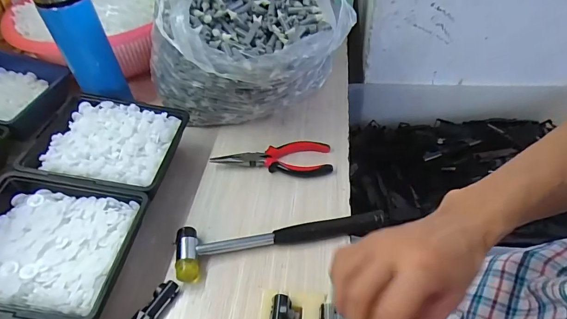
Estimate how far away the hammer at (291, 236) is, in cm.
40.7
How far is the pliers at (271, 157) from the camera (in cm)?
49.8
